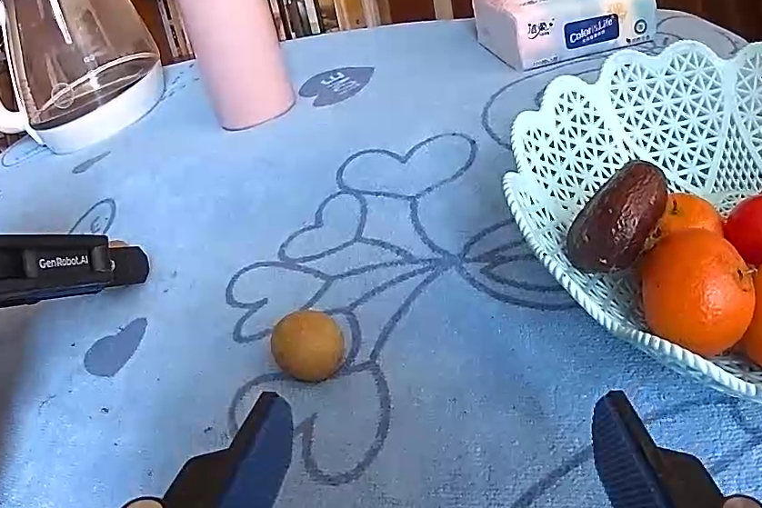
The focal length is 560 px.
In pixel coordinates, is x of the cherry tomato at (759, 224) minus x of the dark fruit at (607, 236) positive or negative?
positive
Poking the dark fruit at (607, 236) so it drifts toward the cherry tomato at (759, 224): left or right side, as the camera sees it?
left
